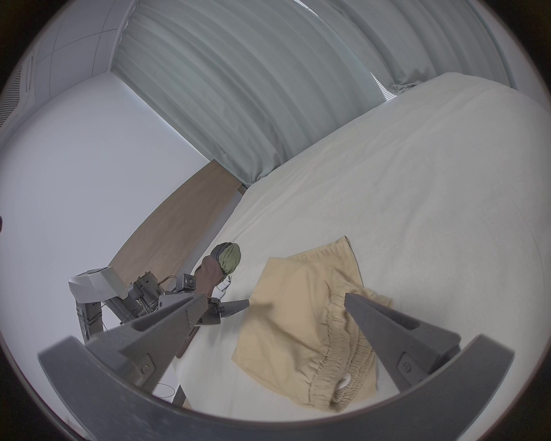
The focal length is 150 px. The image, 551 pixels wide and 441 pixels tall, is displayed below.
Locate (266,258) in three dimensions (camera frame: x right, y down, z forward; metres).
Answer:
(-0.025, 0.112, 0.440)

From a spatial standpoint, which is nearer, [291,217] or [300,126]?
[291,217]

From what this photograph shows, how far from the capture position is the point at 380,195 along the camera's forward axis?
0.919 feet

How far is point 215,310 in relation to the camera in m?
0.23

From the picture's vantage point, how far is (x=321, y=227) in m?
0.36

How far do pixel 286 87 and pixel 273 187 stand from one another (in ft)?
2.32

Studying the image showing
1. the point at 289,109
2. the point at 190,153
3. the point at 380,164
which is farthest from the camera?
the point at 190,153

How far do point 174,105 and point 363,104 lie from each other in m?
1.59

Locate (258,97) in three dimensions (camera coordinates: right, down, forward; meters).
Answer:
(-0.124, -0.905, 0.896)

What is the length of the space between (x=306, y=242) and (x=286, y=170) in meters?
0.76

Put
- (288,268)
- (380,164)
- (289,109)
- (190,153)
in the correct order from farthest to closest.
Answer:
(190,153) > (289,109) > (380,164) > (288,268)

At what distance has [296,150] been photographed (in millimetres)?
1137

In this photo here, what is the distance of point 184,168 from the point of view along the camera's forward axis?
1.20 metres

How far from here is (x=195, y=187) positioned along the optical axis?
45.93 inches

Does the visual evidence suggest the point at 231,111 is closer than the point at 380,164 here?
No

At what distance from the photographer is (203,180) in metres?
1.24

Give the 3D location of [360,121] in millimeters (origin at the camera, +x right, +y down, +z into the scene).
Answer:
(498, -580, 693)

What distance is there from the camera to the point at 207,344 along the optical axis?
1.090 feet

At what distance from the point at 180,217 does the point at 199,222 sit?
0.15m

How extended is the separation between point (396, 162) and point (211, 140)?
57.77 inches

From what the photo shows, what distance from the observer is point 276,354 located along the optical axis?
171 mm

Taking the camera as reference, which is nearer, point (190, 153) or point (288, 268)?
point (288, 268)

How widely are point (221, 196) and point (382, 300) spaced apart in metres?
1.36
